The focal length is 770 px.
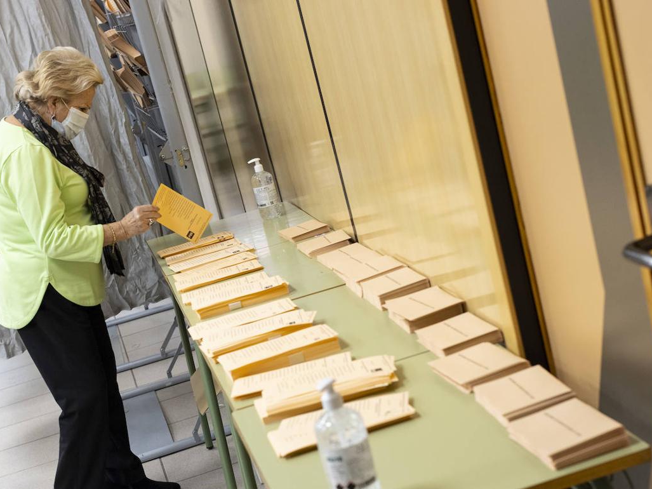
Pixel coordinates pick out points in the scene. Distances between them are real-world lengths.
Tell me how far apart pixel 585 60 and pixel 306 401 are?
80 cm

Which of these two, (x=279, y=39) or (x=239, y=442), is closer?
(x=239, y=442)

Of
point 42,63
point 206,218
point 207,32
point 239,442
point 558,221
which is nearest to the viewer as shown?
point 558,221

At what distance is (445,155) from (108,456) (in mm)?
1901

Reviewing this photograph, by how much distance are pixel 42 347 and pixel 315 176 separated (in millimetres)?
1169

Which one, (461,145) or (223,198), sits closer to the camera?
(461,145)

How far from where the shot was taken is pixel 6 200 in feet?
7.84

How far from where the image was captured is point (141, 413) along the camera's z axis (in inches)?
152

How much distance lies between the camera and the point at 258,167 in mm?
3264

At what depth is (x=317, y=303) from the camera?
2.17 meters

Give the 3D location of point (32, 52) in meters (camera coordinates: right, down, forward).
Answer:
(-1.43, -0.93, 3.68)

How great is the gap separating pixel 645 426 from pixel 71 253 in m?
1.78

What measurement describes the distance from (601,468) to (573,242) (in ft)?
1.31

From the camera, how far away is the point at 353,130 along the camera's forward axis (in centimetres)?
232

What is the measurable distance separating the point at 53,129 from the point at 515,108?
5.44ft

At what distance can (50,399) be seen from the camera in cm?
442

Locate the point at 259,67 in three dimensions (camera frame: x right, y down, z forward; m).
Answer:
(-0.29, -0.78, 3.37)

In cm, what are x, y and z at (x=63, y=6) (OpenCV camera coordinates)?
(-129, -117, 372)

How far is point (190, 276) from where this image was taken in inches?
105

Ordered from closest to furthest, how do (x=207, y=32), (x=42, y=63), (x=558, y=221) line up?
(x=558, y=221) → (x=42, y=63) → (x=207, y=32)

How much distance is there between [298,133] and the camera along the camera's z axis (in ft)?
9.85

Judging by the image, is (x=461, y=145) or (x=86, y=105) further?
(x=86, y=105)

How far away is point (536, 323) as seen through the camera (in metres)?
1.58
